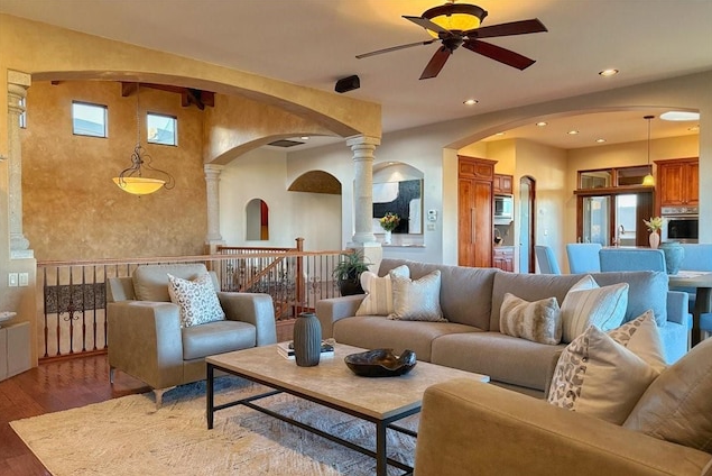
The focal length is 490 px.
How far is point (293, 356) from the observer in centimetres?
288

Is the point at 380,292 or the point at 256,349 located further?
the point at 380,292

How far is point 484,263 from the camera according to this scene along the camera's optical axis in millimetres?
8738

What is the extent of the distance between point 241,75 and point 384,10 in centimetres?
211

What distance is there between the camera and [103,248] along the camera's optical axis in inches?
346

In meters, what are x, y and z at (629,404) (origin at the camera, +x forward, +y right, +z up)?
(1.40, 0.78, -0.47)

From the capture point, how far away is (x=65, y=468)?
2465mm

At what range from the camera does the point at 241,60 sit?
499 cm

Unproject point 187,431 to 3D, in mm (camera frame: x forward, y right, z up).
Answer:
(2926, -1000, -1150)

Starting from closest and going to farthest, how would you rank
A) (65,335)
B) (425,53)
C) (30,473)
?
(30,473) < (425,53) < (65,335)

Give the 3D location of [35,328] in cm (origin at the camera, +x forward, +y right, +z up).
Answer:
(424, -276, -78)

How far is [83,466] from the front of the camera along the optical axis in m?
2.49

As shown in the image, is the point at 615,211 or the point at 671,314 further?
the point at 615,211

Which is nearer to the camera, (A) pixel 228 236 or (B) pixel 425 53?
(B) pixel 425 53

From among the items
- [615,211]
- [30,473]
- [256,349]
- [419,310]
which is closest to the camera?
[30,473]

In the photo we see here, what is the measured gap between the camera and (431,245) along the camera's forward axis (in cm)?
802

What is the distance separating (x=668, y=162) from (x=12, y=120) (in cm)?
974

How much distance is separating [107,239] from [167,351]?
643 centimetres

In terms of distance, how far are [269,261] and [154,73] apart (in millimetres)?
5433

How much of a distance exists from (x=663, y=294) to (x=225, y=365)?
8.71ft

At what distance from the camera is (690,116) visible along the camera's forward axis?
653 centimetres

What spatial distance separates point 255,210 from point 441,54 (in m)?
8.08

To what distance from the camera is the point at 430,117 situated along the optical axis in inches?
293
